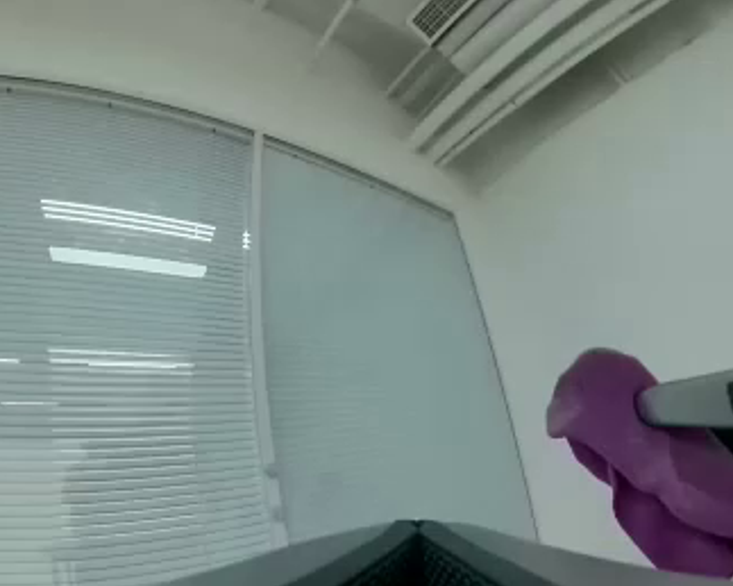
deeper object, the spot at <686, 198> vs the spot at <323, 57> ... spot at <323, 57>
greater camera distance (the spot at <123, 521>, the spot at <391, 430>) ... spot at <391, 430>
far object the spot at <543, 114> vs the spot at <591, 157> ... spot at <543, 114>
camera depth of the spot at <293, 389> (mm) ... 880
